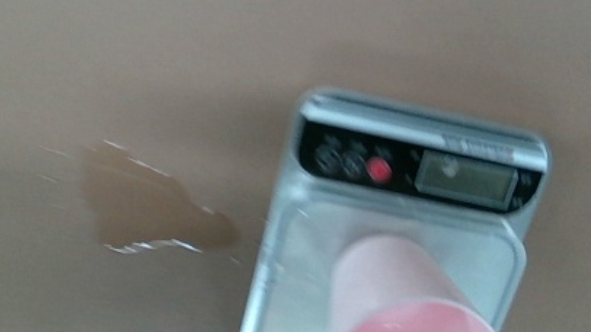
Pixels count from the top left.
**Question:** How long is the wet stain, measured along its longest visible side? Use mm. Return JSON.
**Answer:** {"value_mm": 88}

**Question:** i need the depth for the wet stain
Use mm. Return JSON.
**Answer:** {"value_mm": 352}

